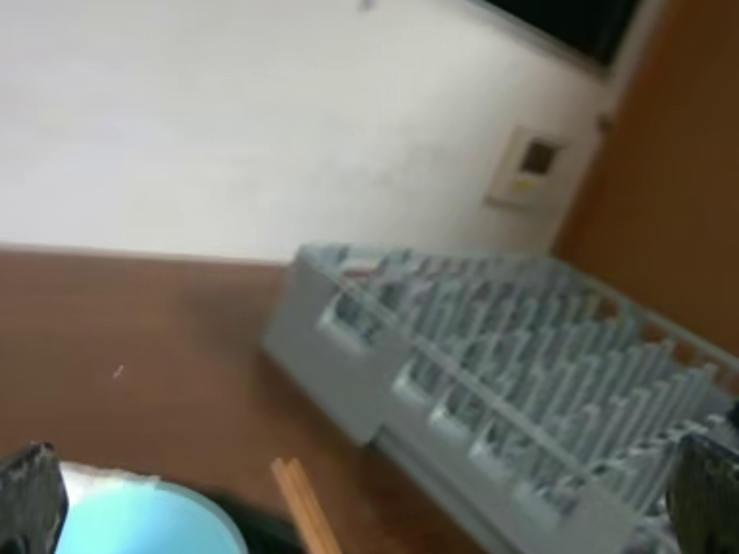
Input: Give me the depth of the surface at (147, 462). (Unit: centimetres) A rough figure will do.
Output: Approximately 41 cm
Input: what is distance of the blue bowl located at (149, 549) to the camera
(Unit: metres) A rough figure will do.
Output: Approximately 0.28 m
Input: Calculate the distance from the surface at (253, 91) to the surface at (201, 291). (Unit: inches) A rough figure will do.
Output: Approximately 9 in
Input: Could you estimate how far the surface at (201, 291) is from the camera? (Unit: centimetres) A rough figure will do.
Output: Approximately 66 cm
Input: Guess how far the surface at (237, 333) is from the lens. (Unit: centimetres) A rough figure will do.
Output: Approximately 60 cm
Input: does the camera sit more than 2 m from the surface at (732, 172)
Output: No
